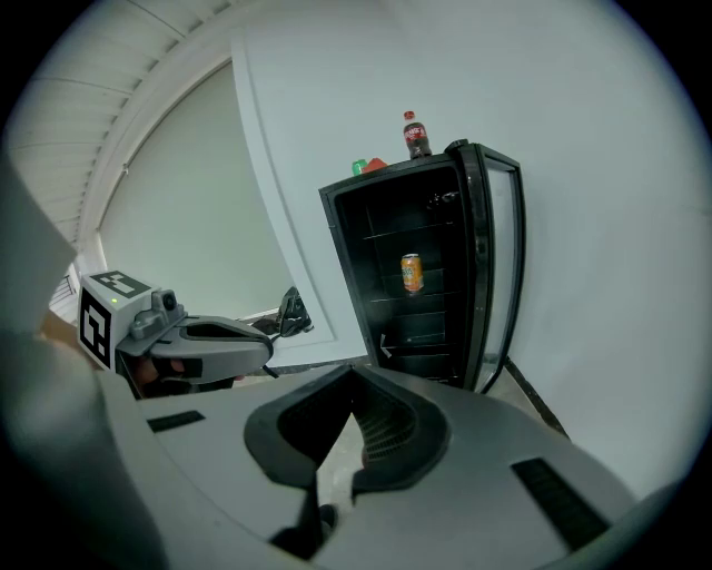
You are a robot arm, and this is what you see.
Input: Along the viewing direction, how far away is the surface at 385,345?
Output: ~65.2 centimeters
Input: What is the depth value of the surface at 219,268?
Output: ~92.5 centimeters
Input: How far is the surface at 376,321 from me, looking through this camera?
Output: ~62.2 centimeters
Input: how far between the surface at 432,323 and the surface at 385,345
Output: ~31.3 centimeters
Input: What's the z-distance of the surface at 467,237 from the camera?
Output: ~36.7 centimeters
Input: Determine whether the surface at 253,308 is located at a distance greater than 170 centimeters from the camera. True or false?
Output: false
